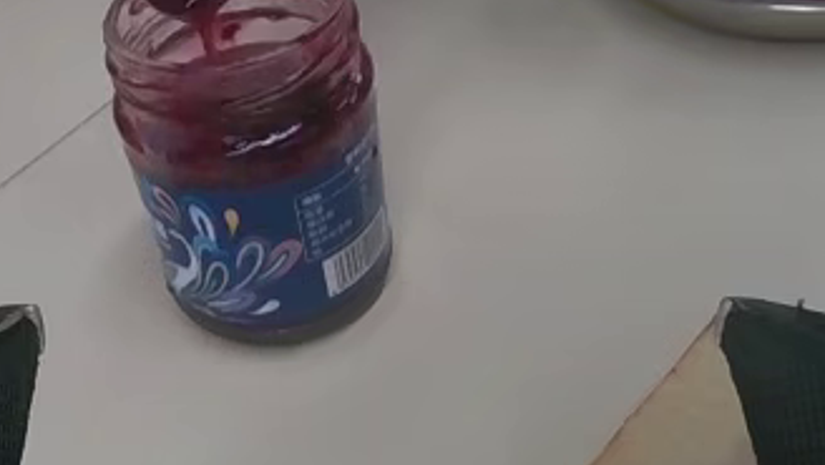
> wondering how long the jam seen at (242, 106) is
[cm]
about 7.7 cm
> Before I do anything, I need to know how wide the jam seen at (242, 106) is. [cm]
about 5.2 cm
